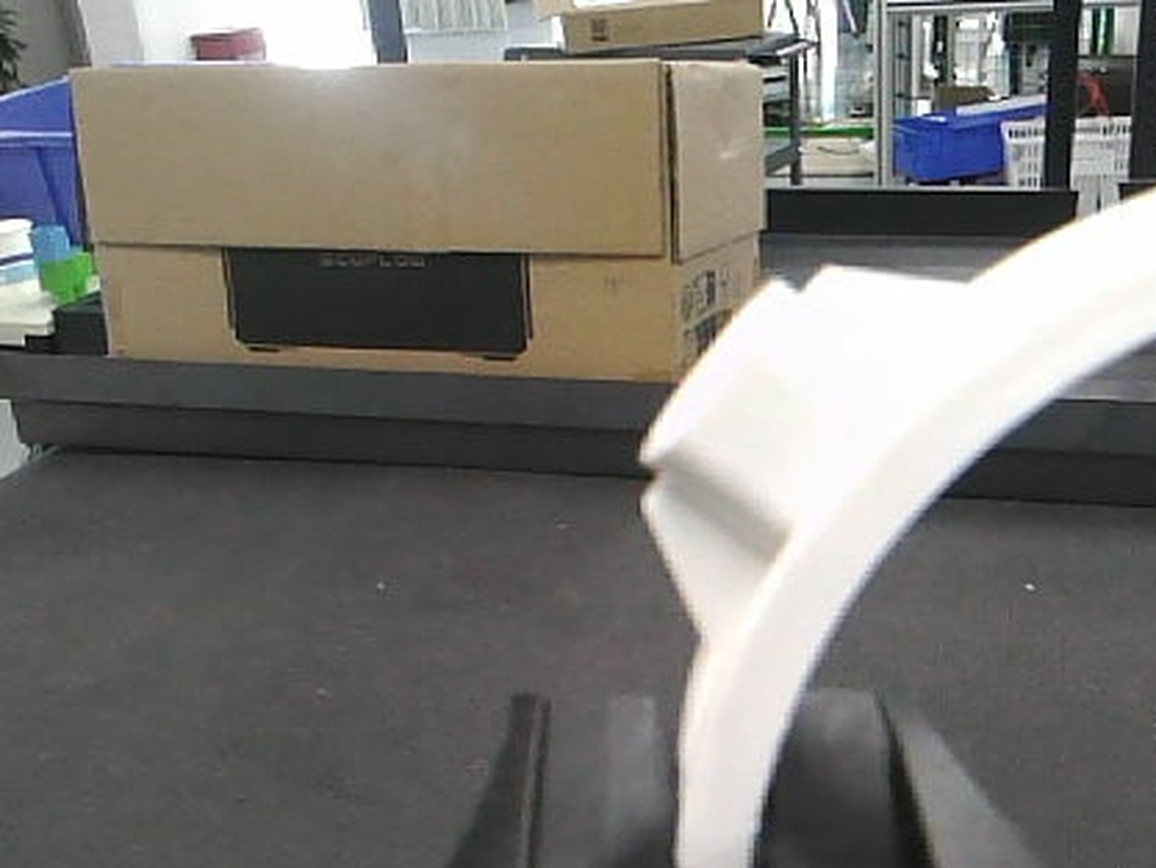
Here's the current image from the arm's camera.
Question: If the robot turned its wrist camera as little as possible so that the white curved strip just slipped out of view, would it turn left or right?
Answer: Left.

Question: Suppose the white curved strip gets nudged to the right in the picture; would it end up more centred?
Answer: No.

